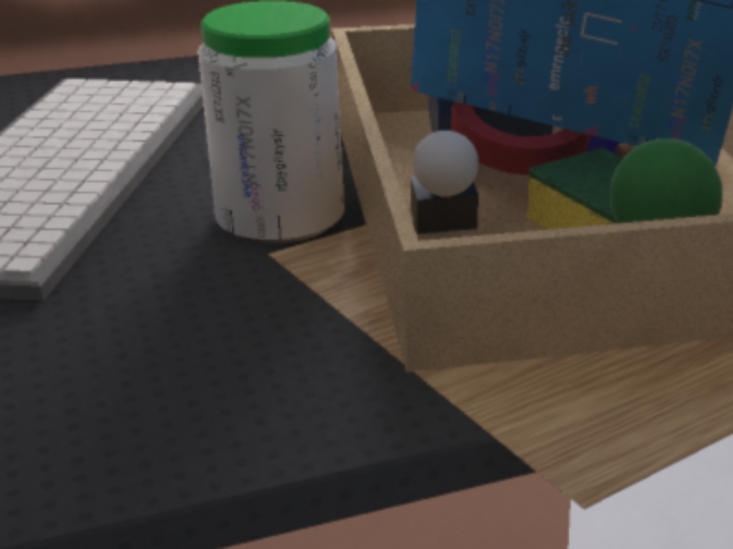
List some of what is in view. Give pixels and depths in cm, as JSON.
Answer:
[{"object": "jar", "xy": [271, 120], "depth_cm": 74.6}, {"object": "ball", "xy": [665, 183], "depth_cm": 65.5}]

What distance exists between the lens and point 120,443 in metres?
0.608

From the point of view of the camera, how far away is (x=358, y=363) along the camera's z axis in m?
0.661

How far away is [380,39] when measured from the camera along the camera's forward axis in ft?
3.163

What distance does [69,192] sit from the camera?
84.0cm

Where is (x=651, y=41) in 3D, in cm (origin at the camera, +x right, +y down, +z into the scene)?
(18.1, -14.9, 73.6)

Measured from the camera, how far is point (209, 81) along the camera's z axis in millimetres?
754

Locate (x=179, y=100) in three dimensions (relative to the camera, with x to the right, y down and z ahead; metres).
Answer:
(-0.153, -0.144, 0.994)

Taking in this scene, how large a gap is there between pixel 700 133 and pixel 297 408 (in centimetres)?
33.5

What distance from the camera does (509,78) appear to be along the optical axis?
0.793 m

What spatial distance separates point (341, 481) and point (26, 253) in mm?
289

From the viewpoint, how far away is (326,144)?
0.773 metres

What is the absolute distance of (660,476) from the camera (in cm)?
203.5
